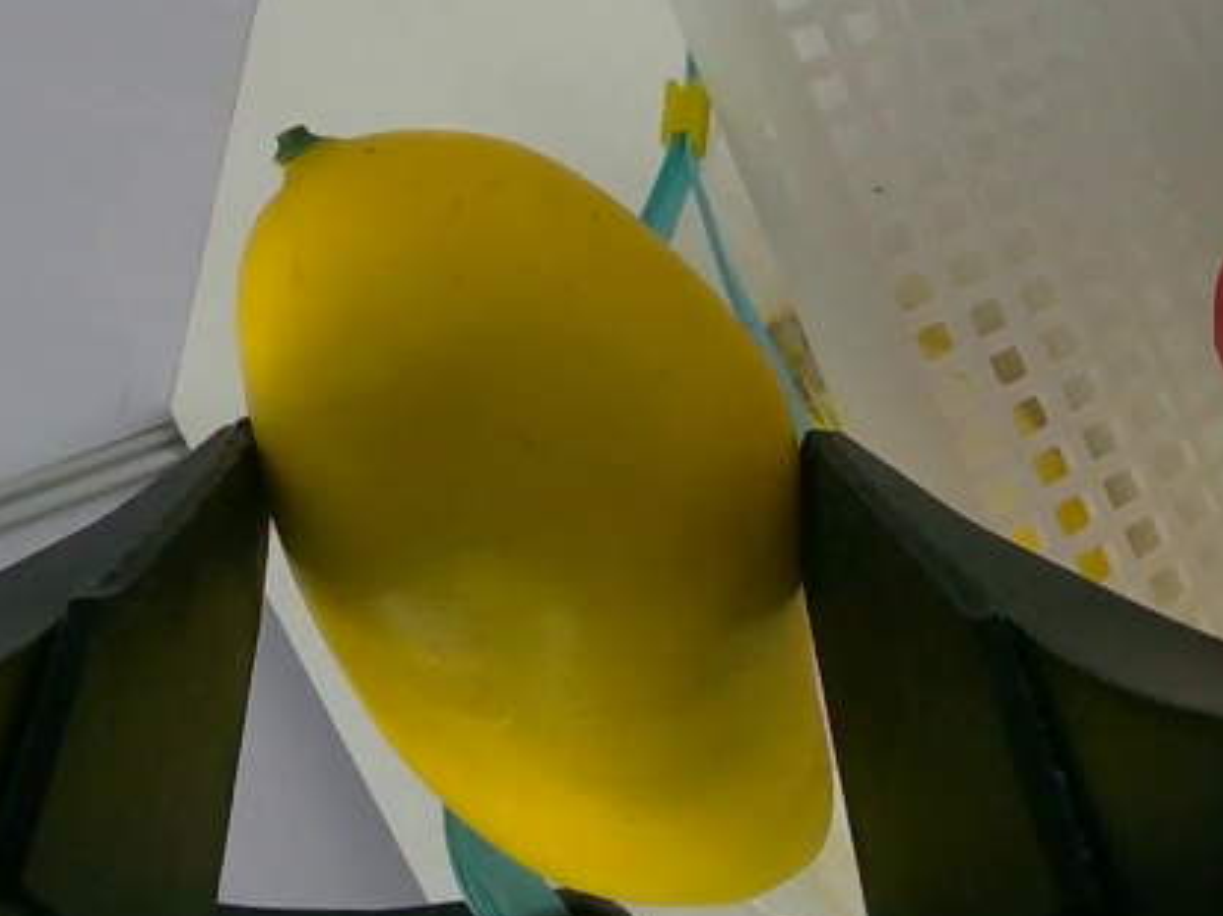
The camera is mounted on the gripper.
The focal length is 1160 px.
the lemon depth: 12.4cm
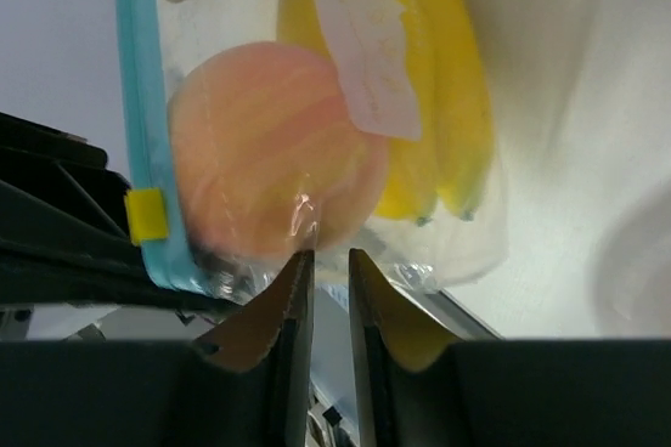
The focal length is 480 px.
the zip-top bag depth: 29.2cm
